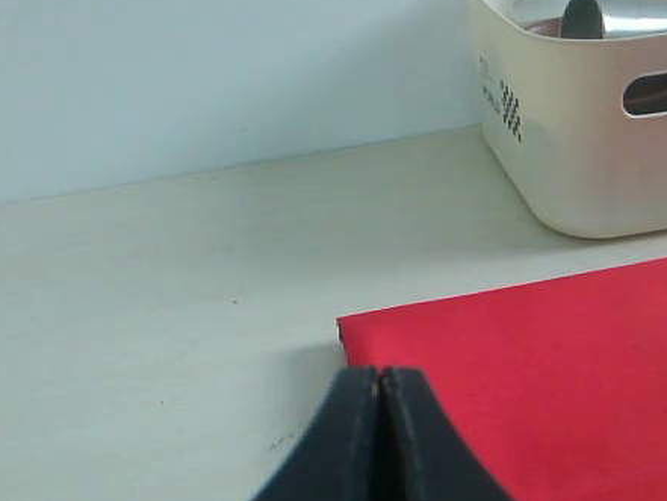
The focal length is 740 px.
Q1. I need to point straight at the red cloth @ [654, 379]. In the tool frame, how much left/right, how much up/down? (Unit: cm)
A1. right: 13.8, down: 13.5

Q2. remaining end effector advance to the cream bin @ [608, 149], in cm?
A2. 35.2

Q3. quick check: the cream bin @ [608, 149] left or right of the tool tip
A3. right

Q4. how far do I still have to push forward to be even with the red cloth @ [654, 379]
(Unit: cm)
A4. 22.6

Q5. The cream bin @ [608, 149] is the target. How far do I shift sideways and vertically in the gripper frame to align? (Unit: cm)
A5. right: 14.2, down: 4.9

